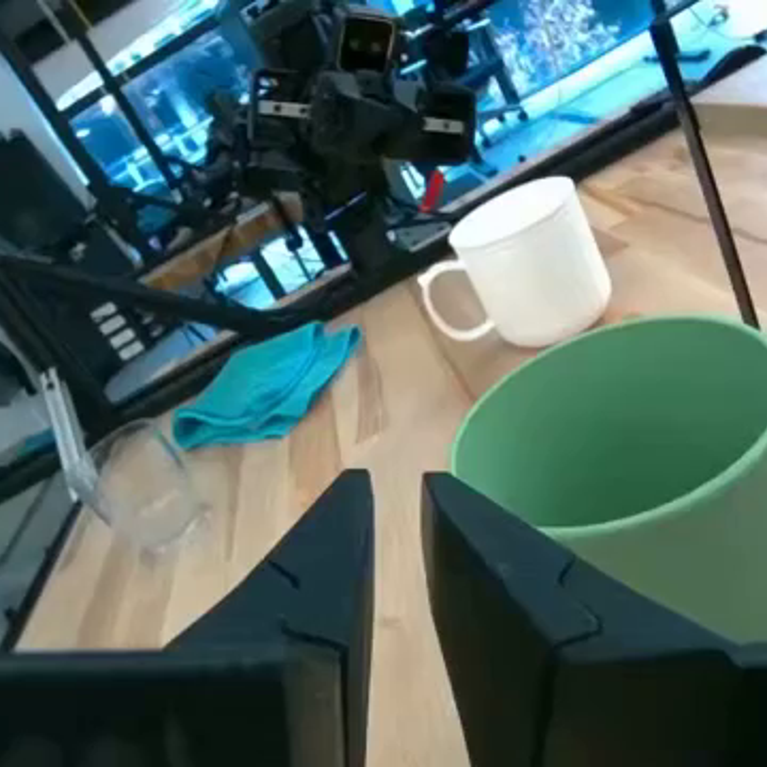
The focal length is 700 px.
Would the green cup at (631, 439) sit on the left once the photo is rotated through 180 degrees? yes
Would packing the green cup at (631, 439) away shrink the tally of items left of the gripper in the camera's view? no
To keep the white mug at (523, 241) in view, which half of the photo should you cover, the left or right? left
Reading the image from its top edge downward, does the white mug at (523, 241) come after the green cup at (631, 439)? no
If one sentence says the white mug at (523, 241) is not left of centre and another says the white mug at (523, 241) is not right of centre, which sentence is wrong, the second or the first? the second
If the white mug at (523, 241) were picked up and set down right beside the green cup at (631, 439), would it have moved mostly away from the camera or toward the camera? toward the camera
